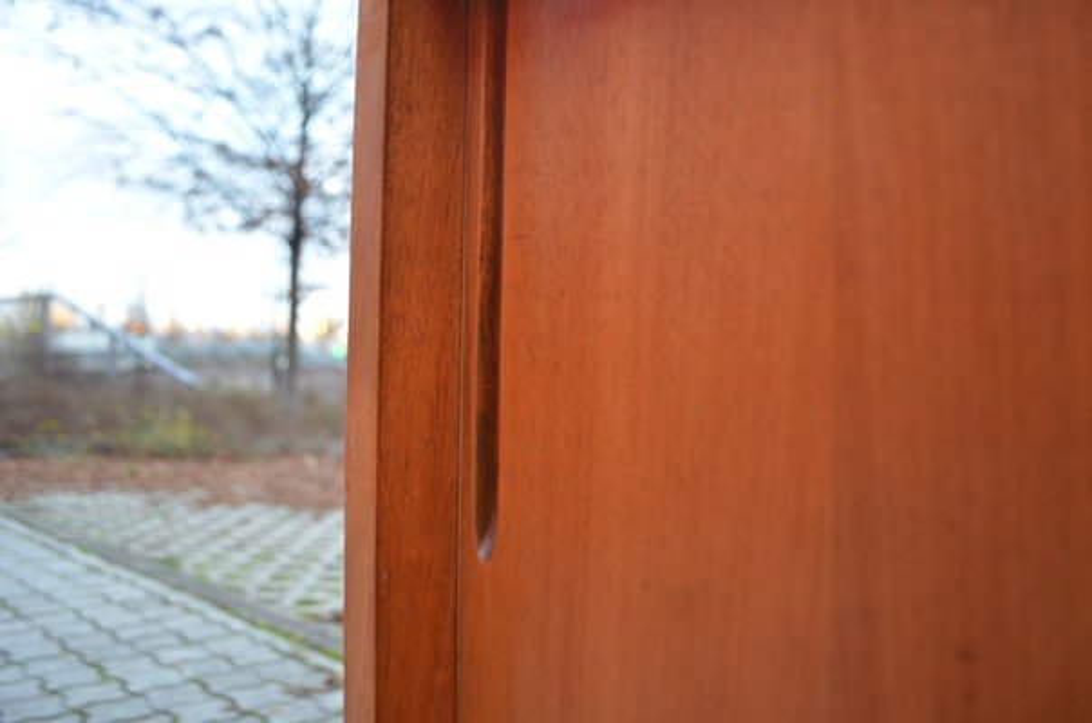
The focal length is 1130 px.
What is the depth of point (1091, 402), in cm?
159.3
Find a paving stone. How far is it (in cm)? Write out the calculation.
Position in the image: (150, 678)
Edge pixels: (112, 675), (188, 678)
Size in pixels = √((188 − 112)² + (678 − 675)²) = 76 px
True size ≈ 19.0 cm
Distance = focal length × true size / size in pixels = 1130 × 19.0 / 76 = 282.5 cm
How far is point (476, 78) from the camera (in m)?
1.88
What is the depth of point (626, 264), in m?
1.75
